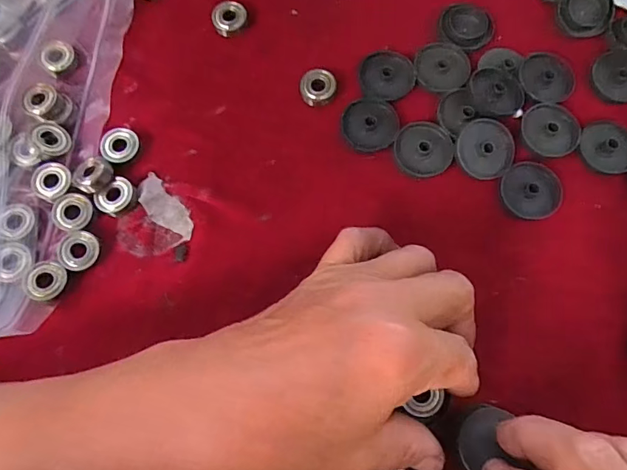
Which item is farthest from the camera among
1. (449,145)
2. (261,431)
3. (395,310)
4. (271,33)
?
(271,33)

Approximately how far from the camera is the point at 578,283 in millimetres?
239

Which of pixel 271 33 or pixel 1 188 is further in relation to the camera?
pixel 271 33

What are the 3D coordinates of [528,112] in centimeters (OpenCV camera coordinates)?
(12.6, -7.2, 26.1)

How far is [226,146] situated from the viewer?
0.861ft

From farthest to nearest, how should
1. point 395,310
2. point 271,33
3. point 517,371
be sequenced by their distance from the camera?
point 271,33 → point 517,371 → point 395,310

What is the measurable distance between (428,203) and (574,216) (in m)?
0.081

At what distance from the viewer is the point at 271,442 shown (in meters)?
0.143

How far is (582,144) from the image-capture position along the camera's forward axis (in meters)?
0.255

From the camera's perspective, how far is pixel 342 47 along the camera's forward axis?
281mm

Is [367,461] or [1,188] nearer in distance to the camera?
[367,461]

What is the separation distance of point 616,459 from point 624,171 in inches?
6.62

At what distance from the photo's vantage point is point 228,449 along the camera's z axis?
0.142 m

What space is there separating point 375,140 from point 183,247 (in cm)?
12.5

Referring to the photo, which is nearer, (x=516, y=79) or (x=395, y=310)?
(x=395, y=310)

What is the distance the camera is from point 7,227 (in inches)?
9.52

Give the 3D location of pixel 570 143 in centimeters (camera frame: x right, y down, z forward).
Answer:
(14.8, -5.3, 25.6)

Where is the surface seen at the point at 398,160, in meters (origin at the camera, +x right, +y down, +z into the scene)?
(0.048, -0.042, 0.255)

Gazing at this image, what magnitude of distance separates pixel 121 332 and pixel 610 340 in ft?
0.832

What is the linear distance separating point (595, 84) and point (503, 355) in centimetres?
17.1

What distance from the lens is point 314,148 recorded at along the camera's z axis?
263 millimetres

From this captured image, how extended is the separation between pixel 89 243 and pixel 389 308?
0.171 metres

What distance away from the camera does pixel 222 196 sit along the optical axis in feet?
0.834
